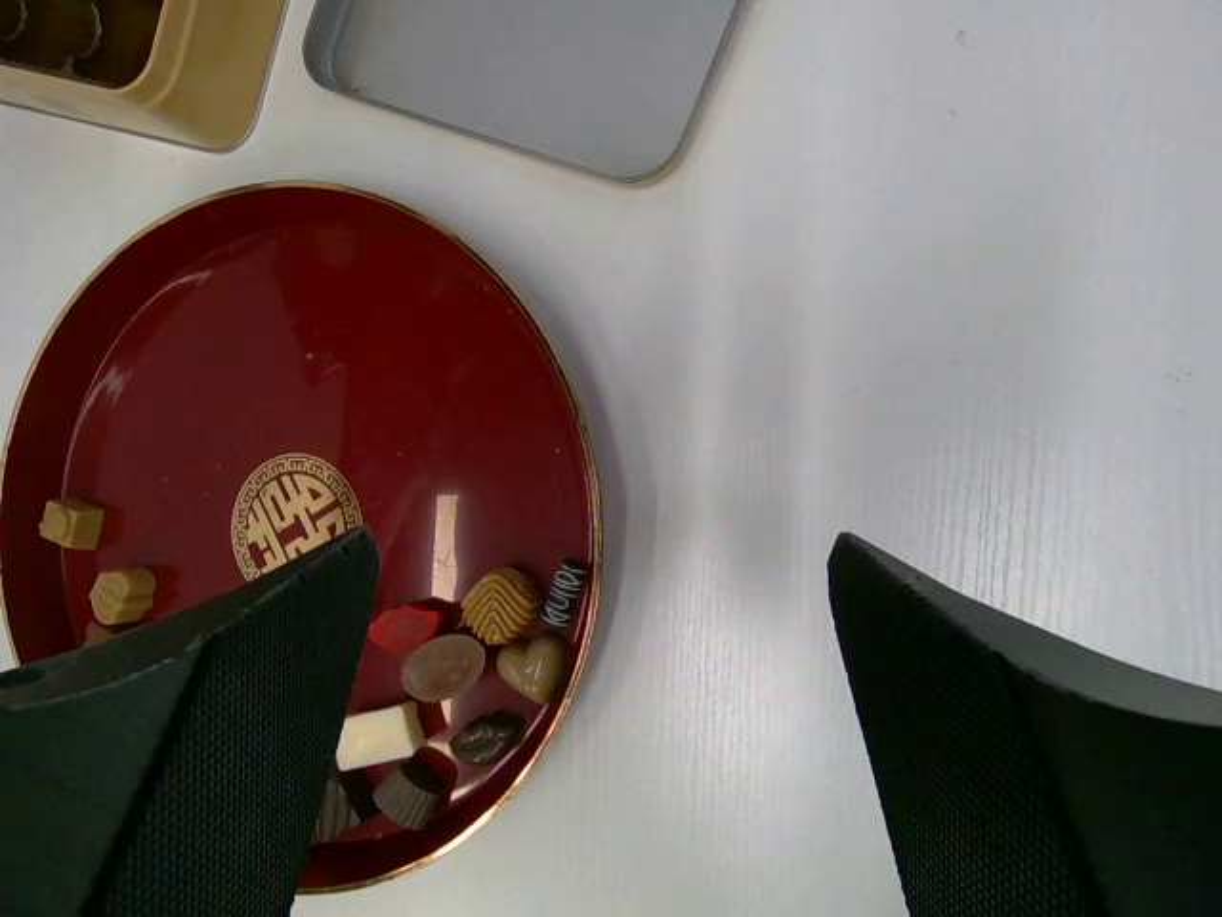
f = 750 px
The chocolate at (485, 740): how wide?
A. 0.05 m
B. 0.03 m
B
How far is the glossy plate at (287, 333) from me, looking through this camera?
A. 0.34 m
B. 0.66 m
A
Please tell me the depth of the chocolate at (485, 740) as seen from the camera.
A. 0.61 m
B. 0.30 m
B
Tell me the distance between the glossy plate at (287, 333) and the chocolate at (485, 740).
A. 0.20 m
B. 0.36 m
A
